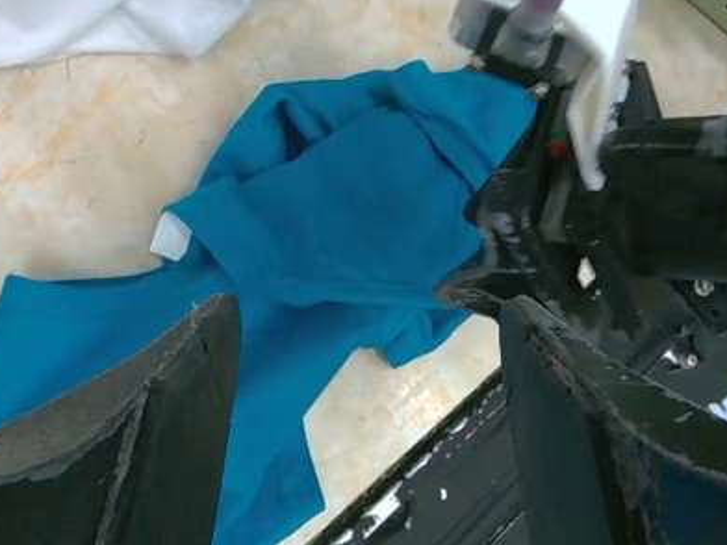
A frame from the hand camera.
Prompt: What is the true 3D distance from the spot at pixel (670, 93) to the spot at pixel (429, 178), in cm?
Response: 25.6 cm

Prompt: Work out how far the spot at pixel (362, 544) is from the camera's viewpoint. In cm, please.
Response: 40.0 cm

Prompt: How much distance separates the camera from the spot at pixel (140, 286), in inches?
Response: 13.9 in

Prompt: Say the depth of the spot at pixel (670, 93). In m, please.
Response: 0.540 m

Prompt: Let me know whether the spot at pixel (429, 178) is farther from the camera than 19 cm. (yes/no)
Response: yes

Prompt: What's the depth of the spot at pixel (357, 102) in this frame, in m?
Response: 0.405 m

